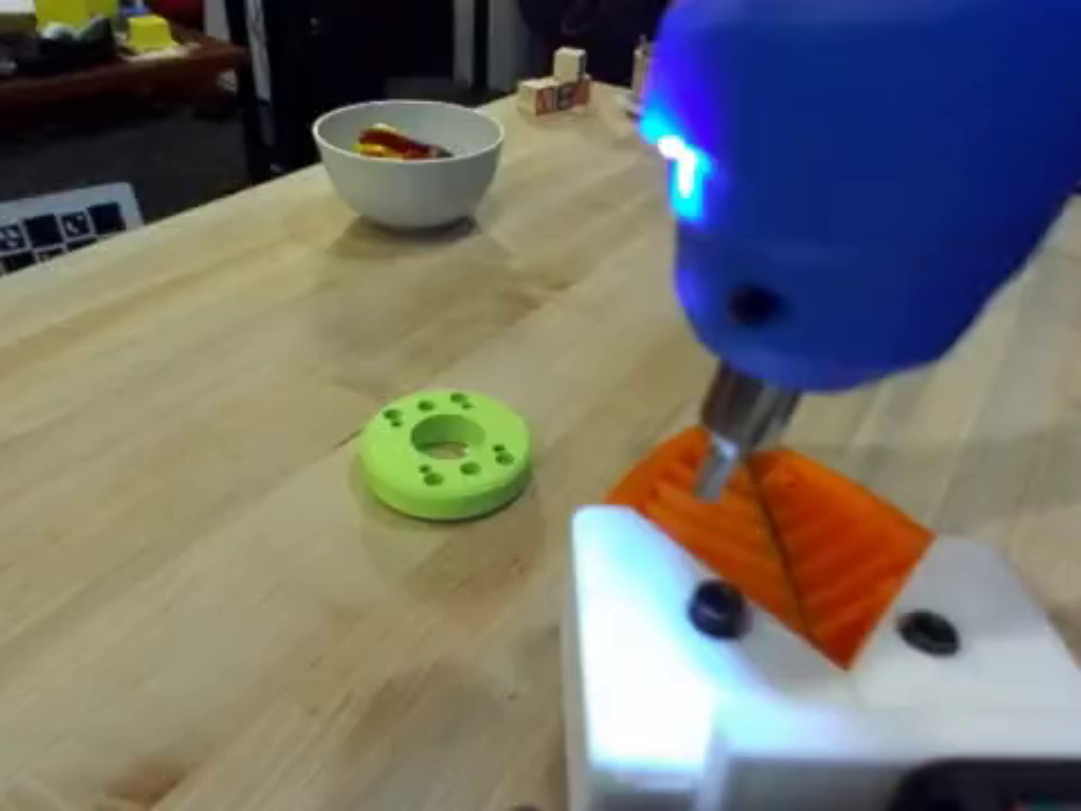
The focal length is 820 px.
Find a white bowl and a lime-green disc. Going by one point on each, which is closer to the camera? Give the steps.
White bowl: pixel (401, 192), depth ≈ 61.4 cm
Lime-green disc: pixel (442, 440), depth ≈ 44.2 cm
Depths: 44.2 < 61.4
Answer: lime-green disc
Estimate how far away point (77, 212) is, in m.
1.424
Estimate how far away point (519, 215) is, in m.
0.711
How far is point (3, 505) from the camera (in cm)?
39.7
